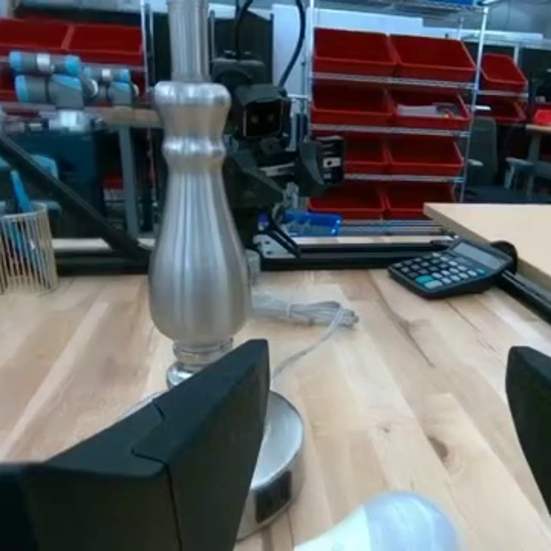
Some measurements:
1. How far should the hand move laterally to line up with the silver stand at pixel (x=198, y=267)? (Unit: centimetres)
left 8.8 centimetres
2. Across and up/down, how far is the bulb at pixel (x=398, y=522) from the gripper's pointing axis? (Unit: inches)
right 0.6 inches / down 5.6 inches
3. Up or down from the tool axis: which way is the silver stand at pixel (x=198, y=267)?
down
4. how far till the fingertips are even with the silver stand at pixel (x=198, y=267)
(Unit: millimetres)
148 millimetres
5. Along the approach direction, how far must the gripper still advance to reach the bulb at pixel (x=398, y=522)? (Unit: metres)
0.088 metres
